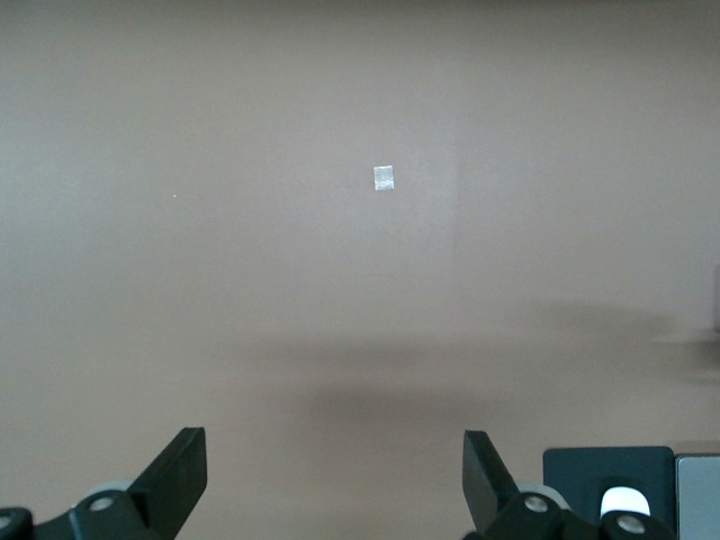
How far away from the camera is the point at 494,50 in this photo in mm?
538

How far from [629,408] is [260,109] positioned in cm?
61.2

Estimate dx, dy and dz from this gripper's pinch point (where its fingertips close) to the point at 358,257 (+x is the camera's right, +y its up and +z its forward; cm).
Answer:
(0.4, 8.5, 40.4)

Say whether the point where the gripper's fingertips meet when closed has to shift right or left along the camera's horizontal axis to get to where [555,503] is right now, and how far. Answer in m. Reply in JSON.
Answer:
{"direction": "right", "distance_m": 0.057}

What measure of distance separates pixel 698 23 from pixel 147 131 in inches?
27.47

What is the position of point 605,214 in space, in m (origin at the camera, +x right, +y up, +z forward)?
(0.303, 0.076, 0.541)

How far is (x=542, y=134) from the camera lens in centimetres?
54.1

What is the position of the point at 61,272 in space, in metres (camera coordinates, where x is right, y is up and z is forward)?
(-0.420, 0.003, 0.600)

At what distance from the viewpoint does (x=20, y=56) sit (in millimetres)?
585

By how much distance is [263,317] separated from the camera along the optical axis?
583 mm

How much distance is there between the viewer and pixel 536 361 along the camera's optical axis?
0.56 meters

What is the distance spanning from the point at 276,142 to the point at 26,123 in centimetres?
34.9

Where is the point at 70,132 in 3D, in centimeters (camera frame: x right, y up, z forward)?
(-39.8, 19.4, 58.7)

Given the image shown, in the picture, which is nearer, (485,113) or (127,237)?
(485,113)

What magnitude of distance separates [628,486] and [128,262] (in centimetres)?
72.1

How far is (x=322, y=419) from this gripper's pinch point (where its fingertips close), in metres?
0.44

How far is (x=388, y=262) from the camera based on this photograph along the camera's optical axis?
56.6 cm

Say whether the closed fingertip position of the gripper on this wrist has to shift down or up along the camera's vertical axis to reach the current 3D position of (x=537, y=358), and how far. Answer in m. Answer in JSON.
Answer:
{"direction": "down", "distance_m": 0.045}

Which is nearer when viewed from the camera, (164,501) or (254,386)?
(164,501)

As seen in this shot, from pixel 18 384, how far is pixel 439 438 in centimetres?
59.6

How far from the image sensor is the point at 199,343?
0.59 m

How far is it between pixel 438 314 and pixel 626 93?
14.01 inches

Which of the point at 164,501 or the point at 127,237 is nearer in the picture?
the point at 164,501

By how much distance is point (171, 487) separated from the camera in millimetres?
123

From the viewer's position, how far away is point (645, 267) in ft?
1.78
